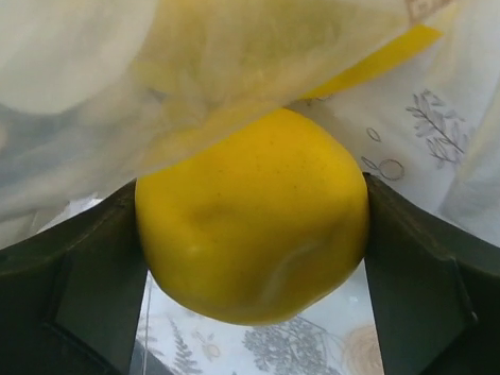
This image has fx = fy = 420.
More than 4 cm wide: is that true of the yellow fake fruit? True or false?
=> true
